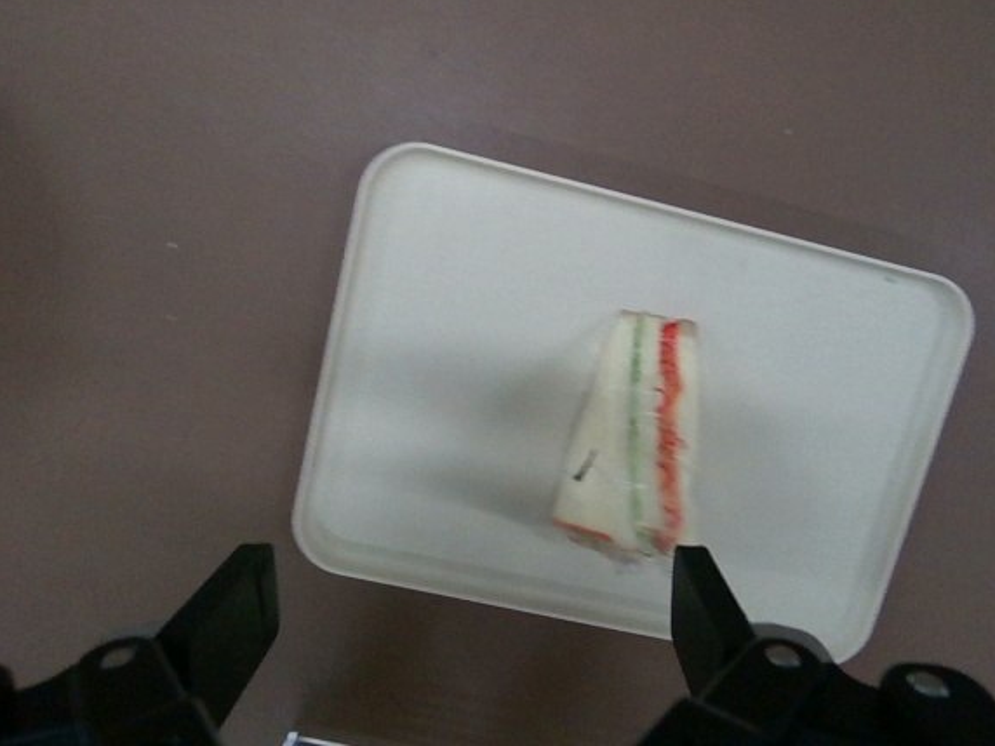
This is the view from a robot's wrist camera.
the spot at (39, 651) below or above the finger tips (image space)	Below
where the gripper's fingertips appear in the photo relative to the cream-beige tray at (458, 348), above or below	Below
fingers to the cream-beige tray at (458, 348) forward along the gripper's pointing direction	0.246 metres
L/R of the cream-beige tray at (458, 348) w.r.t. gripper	Left
